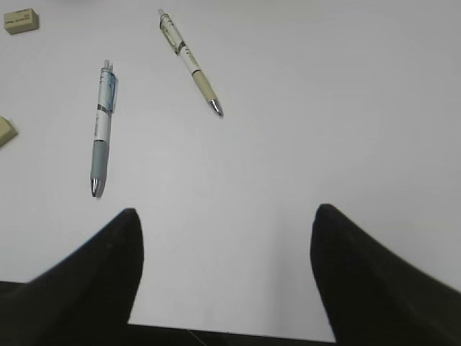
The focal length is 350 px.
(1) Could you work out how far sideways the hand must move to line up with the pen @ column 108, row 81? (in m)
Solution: About 0.118 m to the left.
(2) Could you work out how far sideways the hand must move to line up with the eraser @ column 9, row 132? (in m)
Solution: About 0.210 m to the left.
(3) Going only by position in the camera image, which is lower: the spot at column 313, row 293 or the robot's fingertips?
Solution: The spot at column 313, row 293 is lower in the camera image.
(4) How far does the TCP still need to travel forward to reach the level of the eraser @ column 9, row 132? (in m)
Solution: Something like 0.234 m.
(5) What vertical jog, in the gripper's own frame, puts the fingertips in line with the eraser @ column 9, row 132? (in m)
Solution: The gripper should go 0.047 m down.
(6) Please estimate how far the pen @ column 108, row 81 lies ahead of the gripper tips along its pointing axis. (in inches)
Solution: Around 10.6 in forward.
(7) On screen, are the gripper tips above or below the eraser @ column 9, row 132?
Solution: In the photo, the gripper tips are below the eraser @ column 9, row 132.
